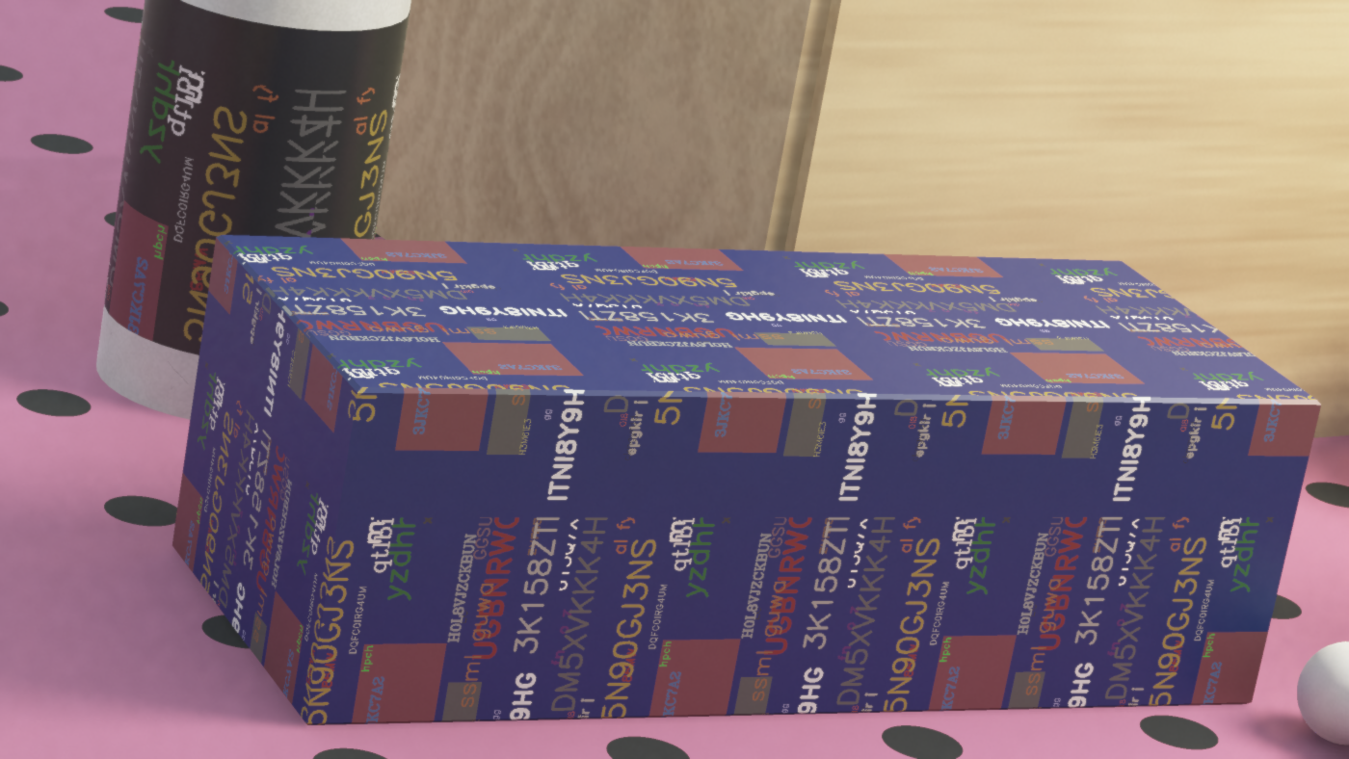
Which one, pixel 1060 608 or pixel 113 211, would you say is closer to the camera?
pixel 1060 608

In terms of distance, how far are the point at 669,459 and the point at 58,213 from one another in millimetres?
294

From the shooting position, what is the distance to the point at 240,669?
82.4cm

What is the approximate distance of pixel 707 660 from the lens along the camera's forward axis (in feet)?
2.74

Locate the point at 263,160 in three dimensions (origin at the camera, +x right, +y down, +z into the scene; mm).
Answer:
(-87, -47, 924)

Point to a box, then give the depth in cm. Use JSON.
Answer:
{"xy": [728, 482], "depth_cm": 82.1}

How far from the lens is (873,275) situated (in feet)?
2.95

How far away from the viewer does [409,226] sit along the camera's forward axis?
3.530 feet

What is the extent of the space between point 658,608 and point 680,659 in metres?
0.01

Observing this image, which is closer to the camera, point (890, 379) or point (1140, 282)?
point (890, 379)

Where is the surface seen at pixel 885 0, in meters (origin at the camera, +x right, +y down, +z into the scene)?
(0.045, -0.082, 0.940)

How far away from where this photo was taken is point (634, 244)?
99.4cm

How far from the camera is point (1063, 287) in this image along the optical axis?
914 mm

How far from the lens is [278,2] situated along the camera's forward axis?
0.91 m

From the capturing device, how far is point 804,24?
3.069 feet

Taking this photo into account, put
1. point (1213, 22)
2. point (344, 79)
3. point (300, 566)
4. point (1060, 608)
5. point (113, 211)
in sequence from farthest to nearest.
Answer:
point (113, 211), point (1213, 22), point (344, 79), point (1060, 608), point (300, 566)

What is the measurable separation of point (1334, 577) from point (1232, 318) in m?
0.09

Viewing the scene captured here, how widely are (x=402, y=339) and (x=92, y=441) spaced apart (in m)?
0.13
